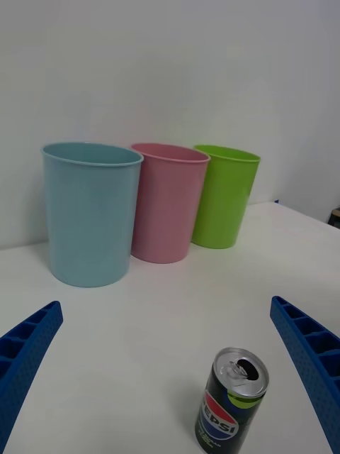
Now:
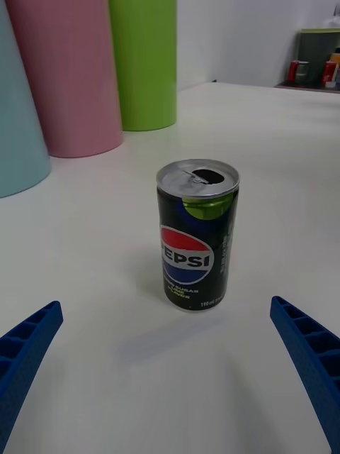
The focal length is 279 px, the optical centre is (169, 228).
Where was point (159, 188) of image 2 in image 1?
[213, 370]
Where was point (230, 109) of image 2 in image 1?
[285, 242]
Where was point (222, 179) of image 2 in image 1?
[257, 376]
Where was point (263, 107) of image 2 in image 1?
[316, 248]
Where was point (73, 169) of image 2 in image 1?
[145, 273]
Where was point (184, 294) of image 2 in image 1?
[209, 442]
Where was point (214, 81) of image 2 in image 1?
[277, 201]
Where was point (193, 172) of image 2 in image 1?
[239, 362]
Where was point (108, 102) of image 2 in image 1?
[187, 228]
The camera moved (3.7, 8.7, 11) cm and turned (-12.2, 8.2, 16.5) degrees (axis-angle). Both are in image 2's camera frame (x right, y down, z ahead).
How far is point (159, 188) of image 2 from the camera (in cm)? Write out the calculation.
Match in image 1: (213, 370)
Lens distortion: small
Corrected for the turn = (213, 370) rotated by (12.2, -8.2, -16.5) degrees = (198, 290)
Parallax in y = 290 - 188 = 102 px
Pixels from centre = 290 - 228 = 62 px
Depth = (focal length * move down - pixels from centre * move ahead) / parallax = (279 * 8.7 - 62 * 11) / 102 = (2427.3 - 682) / 102 = 1745.3 / 102 = 17.1 cm
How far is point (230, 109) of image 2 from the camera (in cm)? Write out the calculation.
Match in image 1: (285, 242)
Lens distortion: small
Corrected for the turn = (285, 242) rotated by (12.2, -8.2, -16.5) degrees = (234, 156)
Parallax in y = 156 - 109 = 47 px
Pixels from centre = 156 - 228 = -72 px
Depth = (focal length * move down - pixels from centre * move ahead) / parallax = (279 * 8.7 - (-72) * 11) / 47 = (2427.3 - (-792)) / 47 = 3219.3 / 47 = 68.5 cm
